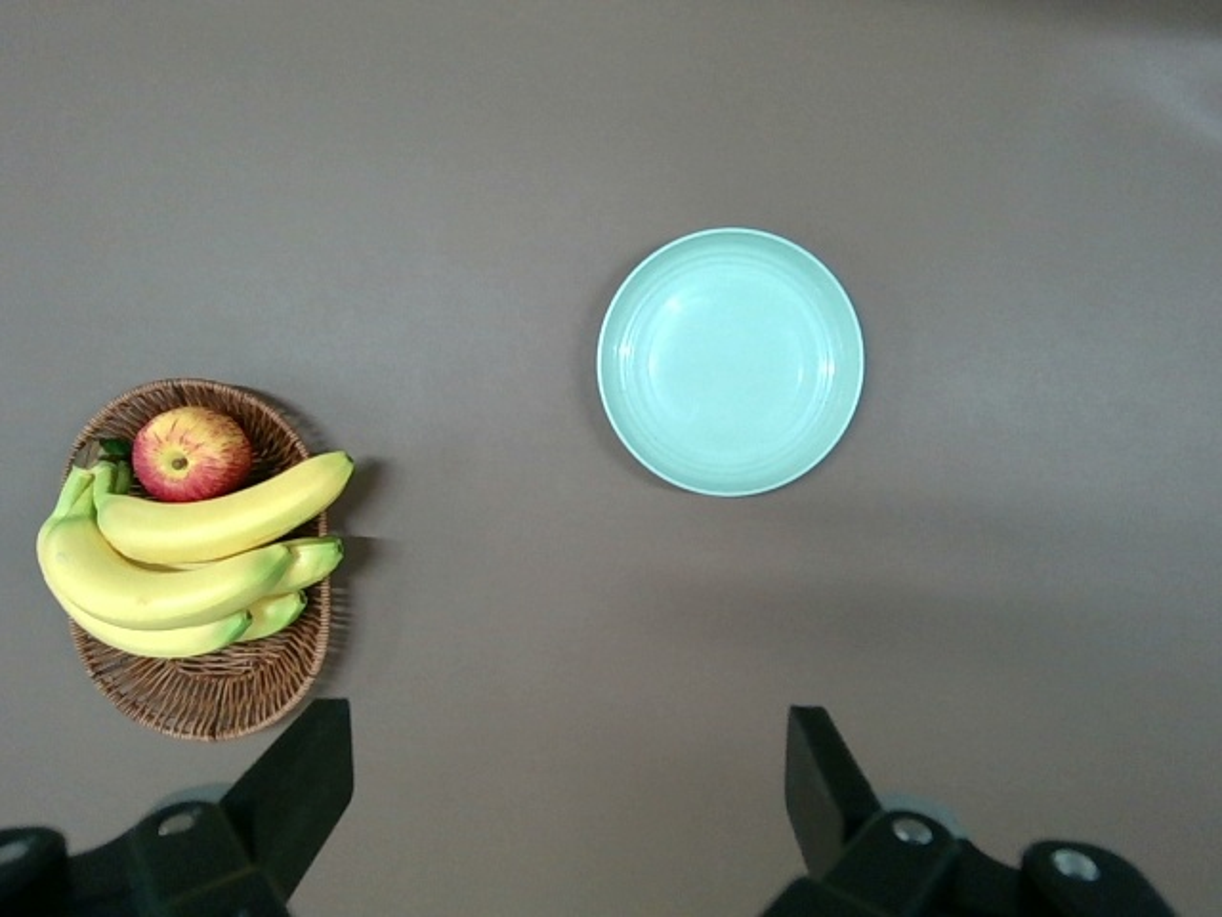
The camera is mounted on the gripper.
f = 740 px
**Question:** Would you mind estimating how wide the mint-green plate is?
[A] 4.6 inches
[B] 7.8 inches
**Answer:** B

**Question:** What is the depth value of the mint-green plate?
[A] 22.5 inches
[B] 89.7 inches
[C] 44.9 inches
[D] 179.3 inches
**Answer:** A

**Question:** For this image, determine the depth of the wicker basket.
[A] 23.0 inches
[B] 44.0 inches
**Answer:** A

